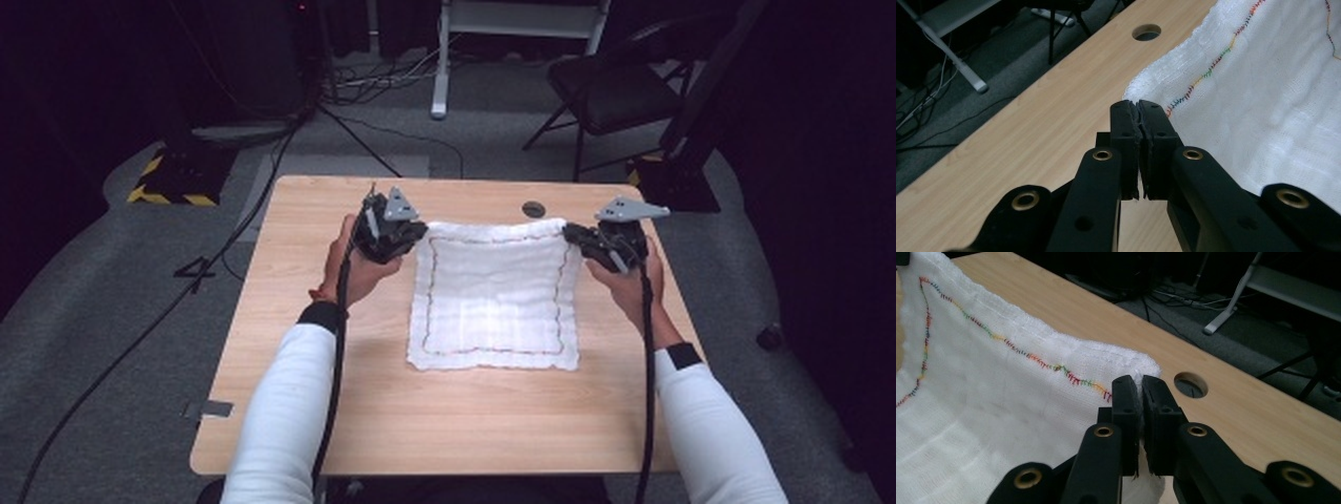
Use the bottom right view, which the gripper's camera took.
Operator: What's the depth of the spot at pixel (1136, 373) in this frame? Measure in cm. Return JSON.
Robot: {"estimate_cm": 10.8}
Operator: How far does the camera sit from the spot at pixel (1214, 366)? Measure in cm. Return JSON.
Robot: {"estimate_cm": 35.7}
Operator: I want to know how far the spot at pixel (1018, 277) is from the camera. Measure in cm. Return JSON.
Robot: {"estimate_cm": 46.3}
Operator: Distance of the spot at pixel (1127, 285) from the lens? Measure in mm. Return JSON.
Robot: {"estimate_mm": 1584}
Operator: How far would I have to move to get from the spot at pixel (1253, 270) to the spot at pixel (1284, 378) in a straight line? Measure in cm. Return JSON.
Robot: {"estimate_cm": 73.2}
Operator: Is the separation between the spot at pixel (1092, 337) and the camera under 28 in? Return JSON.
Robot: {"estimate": true}
